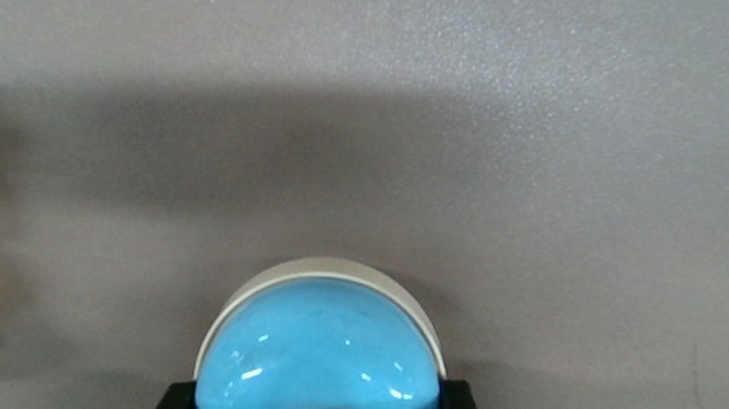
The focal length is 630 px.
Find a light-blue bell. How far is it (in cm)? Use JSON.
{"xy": [317, 372], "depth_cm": 12.4}
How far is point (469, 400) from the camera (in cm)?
14.4
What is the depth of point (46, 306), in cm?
16.4
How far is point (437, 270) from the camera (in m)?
0.161
